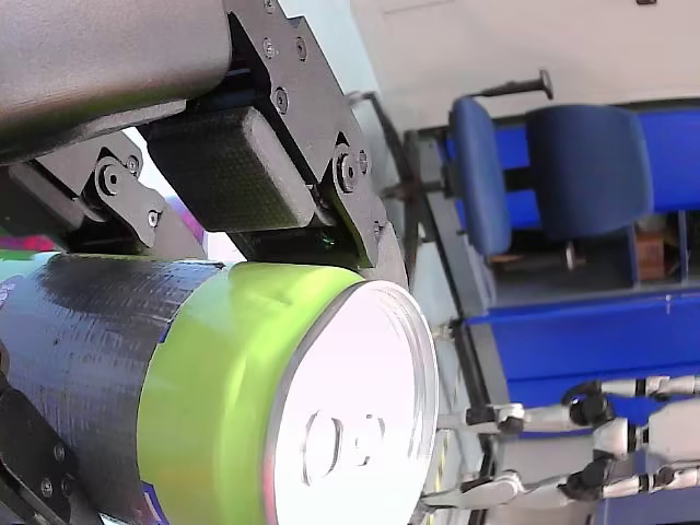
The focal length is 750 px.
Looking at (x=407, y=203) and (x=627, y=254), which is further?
(x=627, y=254)

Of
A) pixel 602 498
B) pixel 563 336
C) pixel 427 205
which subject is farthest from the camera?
pixel 563 336

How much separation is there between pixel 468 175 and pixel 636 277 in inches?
51.99

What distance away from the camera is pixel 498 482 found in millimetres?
2254

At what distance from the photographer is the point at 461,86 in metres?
2.485

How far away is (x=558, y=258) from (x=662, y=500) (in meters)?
1.282

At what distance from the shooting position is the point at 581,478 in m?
2.077

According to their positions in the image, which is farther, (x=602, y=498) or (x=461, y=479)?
(x=461, y=479)

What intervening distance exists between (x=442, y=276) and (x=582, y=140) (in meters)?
0.963

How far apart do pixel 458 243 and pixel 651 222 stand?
86.8cm

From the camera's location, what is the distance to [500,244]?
82.86 inches

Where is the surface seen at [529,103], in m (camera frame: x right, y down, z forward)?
(0.834, -0.707, 2.465)

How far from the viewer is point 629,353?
301.9 centimetres

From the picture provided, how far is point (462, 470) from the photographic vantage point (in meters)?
3.147

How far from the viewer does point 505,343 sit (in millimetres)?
3252

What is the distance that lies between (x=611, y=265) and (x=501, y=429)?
43.52 inches

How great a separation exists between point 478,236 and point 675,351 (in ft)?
5.037

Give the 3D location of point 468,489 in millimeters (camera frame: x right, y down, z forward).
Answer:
(557, 621, 2301)

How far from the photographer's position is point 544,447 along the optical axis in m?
3.447

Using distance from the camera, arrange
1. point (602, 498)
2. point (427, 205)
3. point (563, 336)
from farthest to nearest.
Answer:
1. point (563, 336)
2. point (427, 205)
3. point (602, 498)

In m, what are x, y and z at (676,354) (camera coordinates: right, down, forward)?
(1.709, 0.250, 2.914)

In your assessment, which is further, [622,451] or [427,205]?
[427,205]

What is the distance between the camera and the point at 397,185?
2.292m
